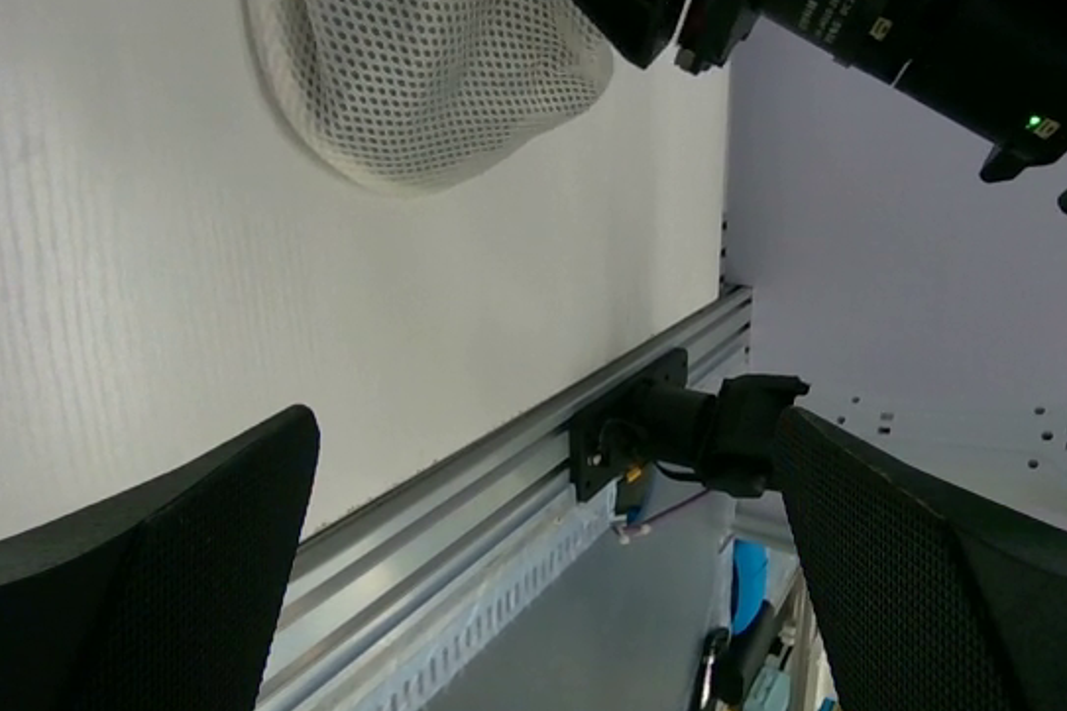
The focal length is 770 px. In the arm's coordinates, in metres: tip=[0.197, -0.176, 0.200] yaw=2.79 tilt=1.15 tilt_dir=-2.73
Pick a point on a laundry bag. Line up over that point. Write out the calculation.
Laundry bag: pixel (403, 32)
Spot straight below the gripper: (42, 315)
Offset right in the image ~ 0.114 m
Offset up in the image ~ 0.097 m
Image right, in the arm's axes = (cos(yaw), sin(yaw)) = (cos(2.79), sin(2.79)) = (-0.939, 0.344)
Image up, in the arm's axes = (-sin(yaw), cos(yaw)) = (-0.344, -0.939)
Move = offset right * image right + offset up * image up = 0.114 * (-0.939, 0.344) + 0.097 * (-0.344, -0.939) = (-0.140, -0.052) m
Goal = tip + move = (0.197, -0.176) + (-0.140, -0.052) = (0.057, -0.228) m
Distance to move = sqrt((-0.140)**2 + (-0.052)**2) = 0.149 m
Lined up already (within 0.02 m)? 0.149 >= 0.02, so no
